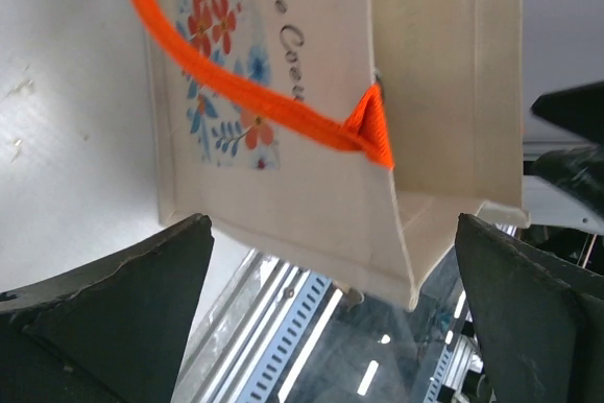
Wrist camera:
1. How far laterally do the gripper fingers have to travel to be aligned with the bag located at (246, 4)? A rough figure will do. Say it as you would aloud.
left: two inches
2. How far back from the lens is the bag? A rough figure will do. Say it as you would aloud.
ten inches
